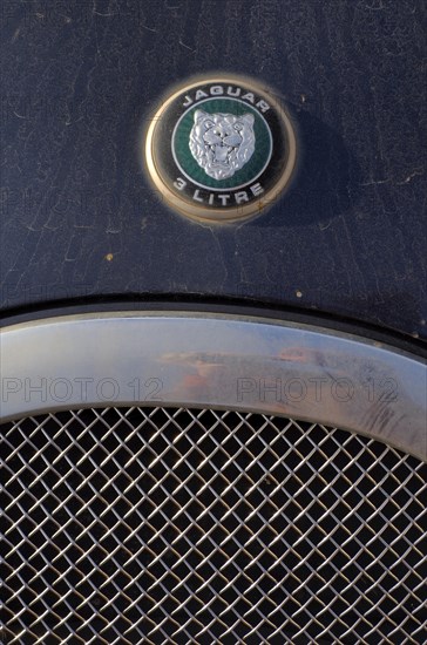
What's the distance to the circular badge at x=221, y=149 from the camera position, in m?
0.518 m
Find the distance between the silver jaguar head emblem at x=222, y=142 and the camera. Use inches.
20.4 in
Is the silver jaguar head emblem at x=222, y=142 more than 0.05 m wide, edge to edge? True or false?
false
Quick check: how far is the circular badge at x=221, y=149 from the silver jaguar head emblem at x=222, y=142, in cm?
0.3 cm
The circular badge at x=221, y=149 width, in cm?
5.9 cm
